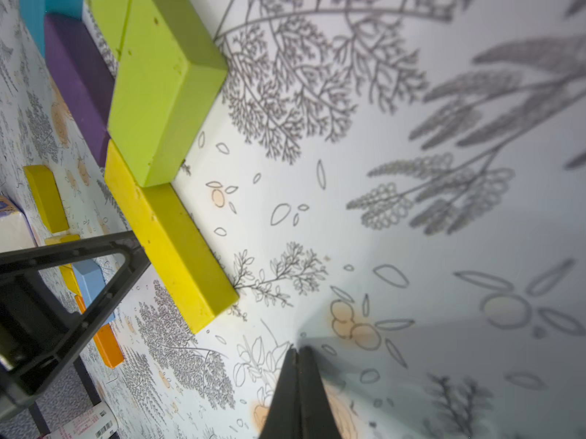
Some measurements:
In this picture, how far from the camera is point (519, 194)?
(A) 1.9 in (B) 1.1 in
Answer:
(A) 1.9 in
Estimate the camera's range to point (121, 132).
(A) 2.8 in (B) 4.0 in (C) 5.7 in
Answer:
(B) 4.0 in
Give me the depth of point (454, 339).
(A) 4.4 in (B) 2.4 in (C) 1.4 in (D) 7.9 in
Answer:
(B) 2.4 in
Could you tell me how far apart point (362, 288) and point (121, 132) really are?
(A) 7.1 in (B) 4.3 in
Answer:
(B) 4.3 in
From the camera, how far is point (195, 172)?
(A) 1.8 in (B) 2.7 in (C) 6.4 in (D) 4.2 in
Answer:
(D) 4.2 in
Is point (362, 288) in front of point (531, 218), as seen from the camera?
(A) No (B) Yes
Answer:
(A) No
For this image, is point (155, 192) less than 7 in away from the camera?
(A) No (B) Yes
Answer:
(B) Yes
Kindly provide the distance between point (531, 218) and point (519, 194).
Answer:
0.2 in
